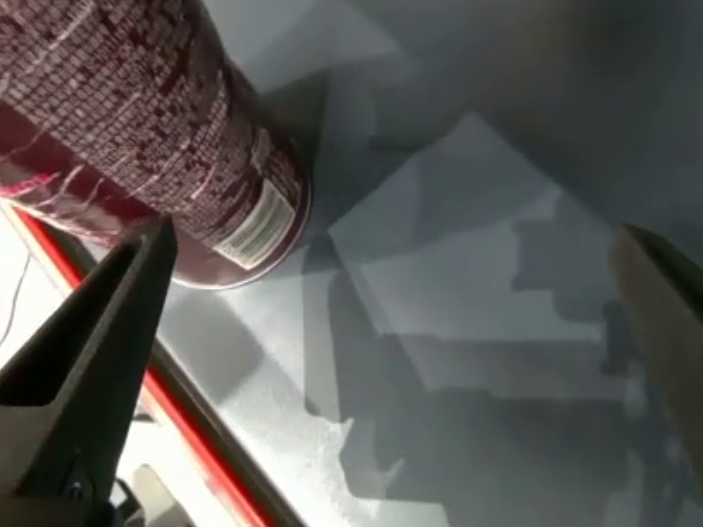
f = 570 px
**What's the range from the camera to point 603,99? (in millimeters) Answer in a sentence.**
From the lens, point 603,99 is about 215 mm away.

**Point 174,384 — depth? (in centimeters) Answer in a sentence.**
From the lens, point 174,384 is about 20.6 cm away.

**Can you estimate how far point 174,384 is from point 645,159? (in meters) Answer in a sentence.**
The distance separating point 645,159 and point 174,384 is roughly 0.193 m.

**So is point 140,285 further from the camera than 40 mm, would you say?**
yes

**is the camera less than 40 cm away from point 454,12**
yes

